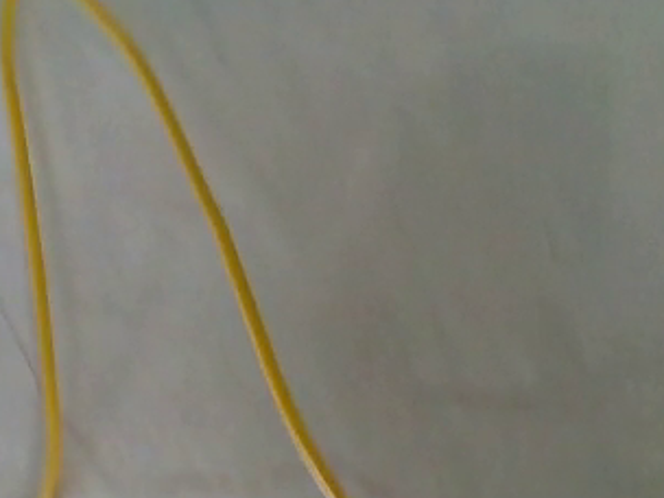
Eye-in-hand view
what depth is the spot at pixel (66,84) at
Estimated at 122 mm.
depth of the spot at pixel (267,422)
That's 123 mm.
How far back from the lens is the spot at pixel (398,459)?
Looks like 120 mm.
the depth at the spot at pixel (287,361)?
The spot at pixel (287,361) sits about 121 mm away.
